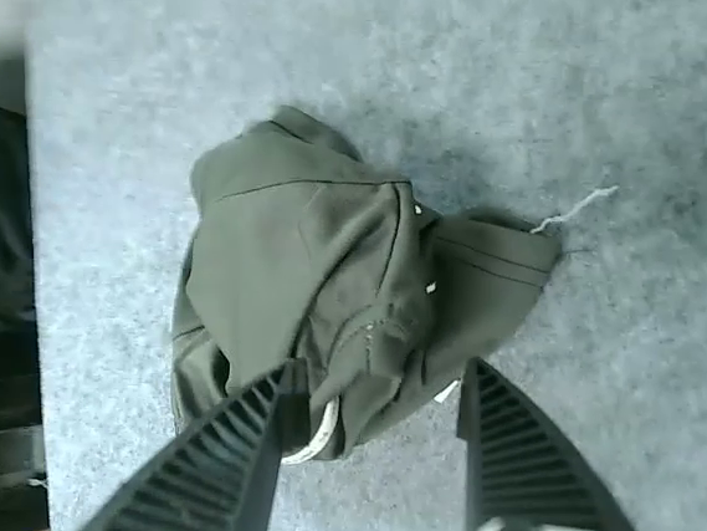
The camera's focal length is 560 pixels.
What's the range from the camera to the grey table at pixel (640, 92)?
~21.2 centimetres
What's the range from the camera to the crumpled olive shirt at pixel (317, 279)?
~18.9 centimetres
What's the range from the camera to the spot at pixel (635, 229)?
~21.0 centimetres
